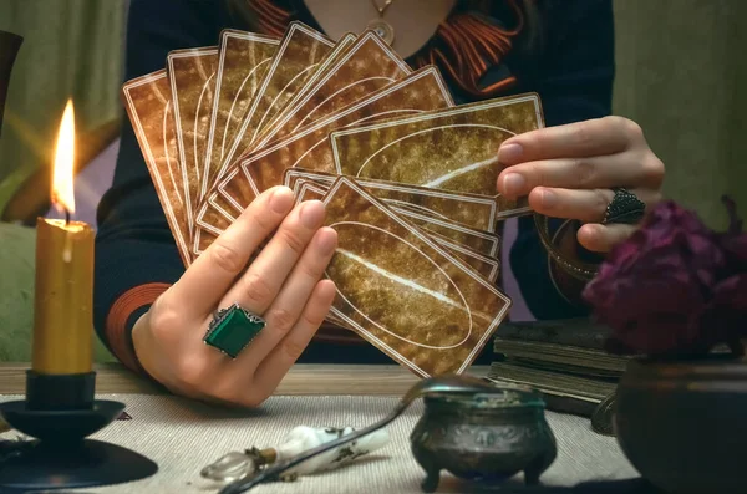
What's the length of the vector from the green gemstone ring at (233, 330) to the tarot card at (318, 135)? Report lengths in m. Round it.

0.11 m.

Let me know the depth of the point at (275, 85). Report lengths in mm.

693 mm.

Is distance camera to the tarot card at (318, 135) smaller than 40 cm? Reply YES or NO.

NO.

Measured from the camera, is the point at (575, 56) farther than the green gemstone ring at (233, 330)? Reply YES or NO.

YES.

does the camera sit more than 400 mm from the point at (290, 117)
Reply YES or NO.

YES.

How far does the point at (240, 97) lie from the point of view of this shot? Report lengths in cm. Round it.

69 cm.

